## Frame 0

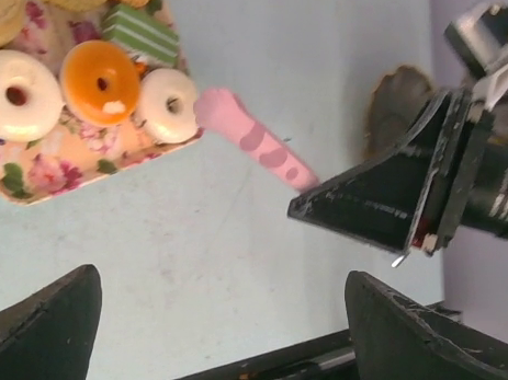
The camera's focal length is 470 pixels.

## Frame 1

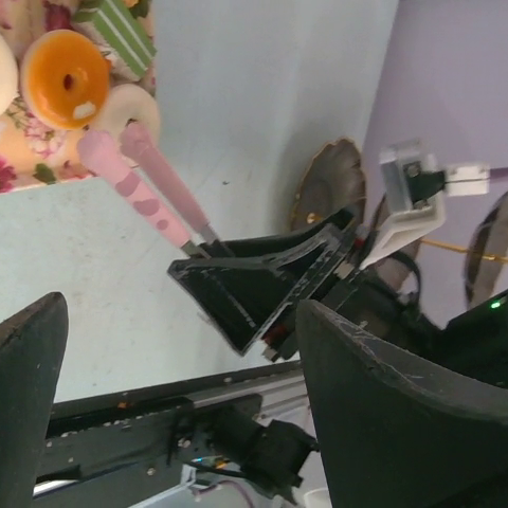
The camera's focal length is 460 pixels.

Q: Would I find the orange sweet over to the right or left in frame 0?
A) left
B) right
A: A
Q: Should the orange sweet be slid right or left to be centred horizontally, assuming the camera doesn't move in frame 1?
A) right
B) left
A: A
